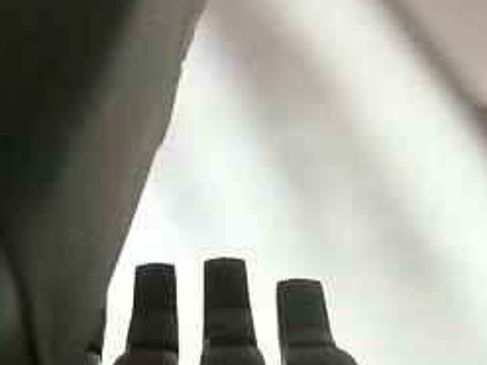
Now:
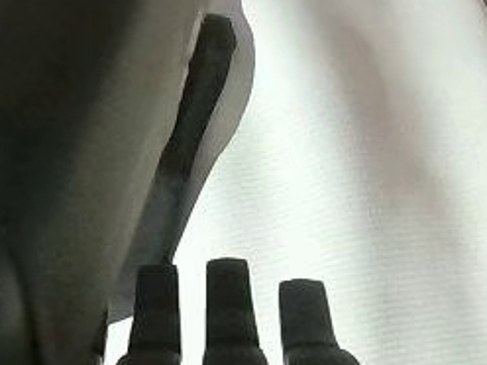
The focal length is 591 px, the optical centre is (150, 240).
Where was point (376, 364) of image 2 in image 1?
[316, 241]
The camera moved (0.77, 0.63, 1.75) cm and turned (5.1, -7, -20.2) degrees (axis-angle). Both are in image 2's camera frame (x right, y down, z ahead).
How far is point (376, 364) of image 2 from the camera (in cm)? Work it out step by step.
In image 1: (316, 241)
Lens distortion: small
Without the rotation = (316, 241) rotated by (-5.1, 7, 20.2) degrees = (377, 367)
Shift in y = 367 - 364 = 3 px, too small to triangulate
Depth by eye: about 33.2 cm
